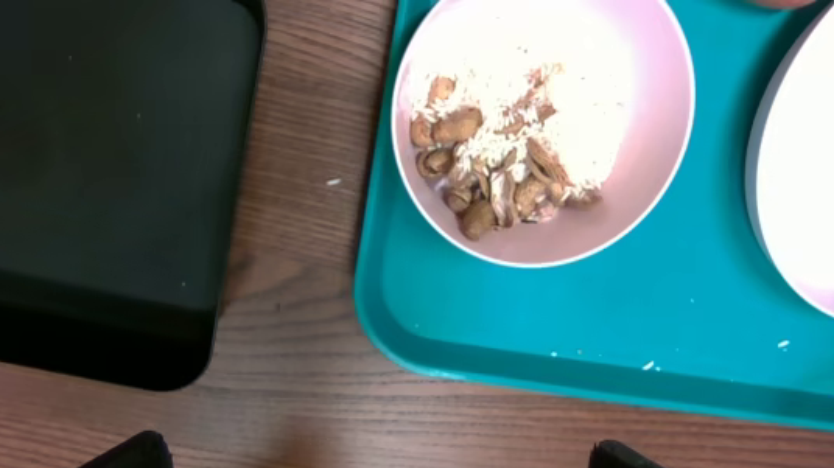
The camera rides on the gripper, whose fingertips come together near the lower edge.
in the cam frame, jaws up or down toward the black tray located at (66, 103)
up

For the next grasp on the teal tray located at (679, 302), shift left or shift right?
right

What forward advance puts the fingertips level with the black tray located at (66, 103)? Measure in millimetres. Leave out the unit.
171

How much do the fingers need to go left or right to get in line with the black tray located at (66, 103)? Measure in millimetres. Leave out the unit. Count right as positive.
-144

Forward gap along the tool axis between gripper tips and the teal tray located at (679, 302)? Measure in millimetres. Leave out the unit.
169

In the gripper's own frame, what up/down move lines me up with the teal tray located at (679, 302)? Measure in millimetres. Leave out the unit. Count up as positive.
-58

